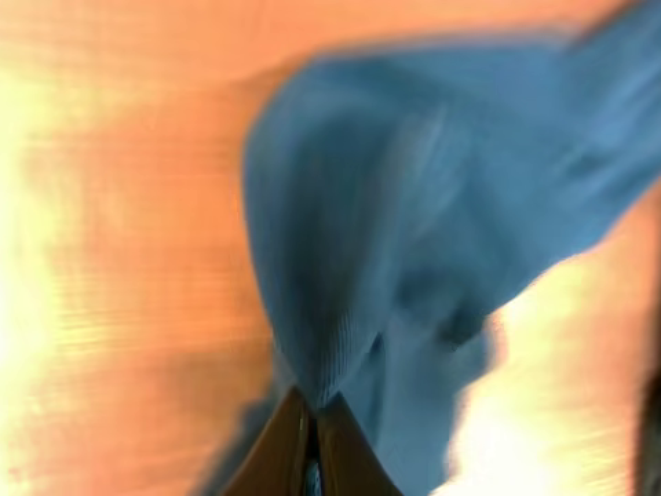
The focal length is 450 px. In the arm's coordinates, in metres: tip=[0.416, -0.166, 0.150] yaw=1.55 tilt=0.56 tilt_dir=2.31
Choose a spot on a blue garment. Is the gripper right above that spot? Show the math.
Blue garment: pixel (456, 156)
Where the gripper would land: (191, 285)
Gap right in the image ≈ 0.179 m
Gap up in the image ≈ 0.081 m
Image right, in the arm's axes = (cos(yaw), sin(yaw)) = (cos(1.55), sin(1.55)) = (0.021, 1.000)
Image up, in the arm's axes = (-sin(yaw), cos(yaw)) = (-1.000, 0.021)
Move = gap right · image right + gap up · image up = 0.179 · (0.021, 1.000) + 0.081 · (-1.000, 0.021) = (-0.077, 0.181) m
New position = tip + move = (0.416, -0.166) + (-0.077, 0.181) = (0.339, 0.015) m
Distance to move = √((-0.077)² + 0.181²) = 0.197 m
Lined up (within 0.02 m)? 0.197 ≥ 0.02, so no
